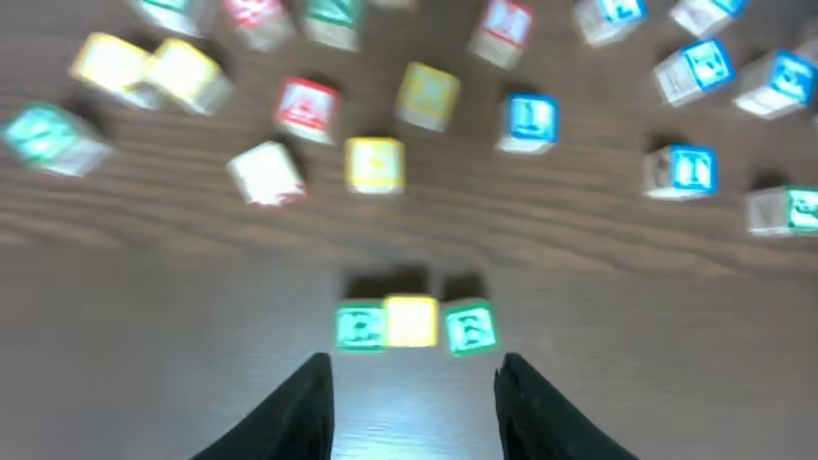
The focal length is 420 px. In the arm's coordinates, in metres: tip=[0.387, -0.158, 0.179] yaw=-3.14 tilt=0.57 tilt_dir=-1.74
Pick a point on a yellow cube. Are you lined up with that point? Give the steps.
Yellow cube: pixel (410, 308)
Where the gripper would land: (380, 312)
Error right in the image: about 0.019 m
Error up in the image: about 0.002 m
Image right, in the arm's axes = (cos(yaw), sin(yaw)) = (cos(-3.14), sin(-3.14)) = (-1.000, -0.002)
Image up, in the arm's axes = (-sin(yaw), cos(yaw)) = (0.002, -1.000)
Move = error right * image right + error up * image up = 0.019 * (-1.000, -0.002) + 0.002 * (0.002, -1.000) = (-0.019, -0.002) m
Goal = tip + move = (0.387, -0.158) + (-0.019, -0.002) = (0.368, -0.160) m
Distance to move = sqrt((-0.019)^2 + (-0.002)^2) = 0.019 m
Lined up (within 0.02 m)? 0.019 < 0.02, so yes
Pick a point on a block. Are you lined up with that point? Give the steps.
Block: pixel (427, 97)
Where the gripper would land: (380, 312)
Error right in the image: about 0.027 m
Error up in the image: about 0.137 m
Image right, in the arm's axes = (cos(yaw), sin(yaw)) = (cos(-3.14), sin(-3.14)) = (-1.000, -0.002)
Image up, in the arm's axes = (-sin(yaw), cos(yaw)) = (0.002, -1.000)
Move = error right * image right + error up * image up = 0.027 * (-1.000, -0.002) + 0.137 * (0.002, -1.000) = (-0.027, -0.137) m
Goal = tip + move = (0.387, -0.158) + (-0.027, -0.137) = (0.360, -0.295) m
Distance to move = sqrt((-0.027)^2 + (-0.137)^2) = 0.140 m
Lined up (within 0.02 m)? 0.140 >= 0.02, so no
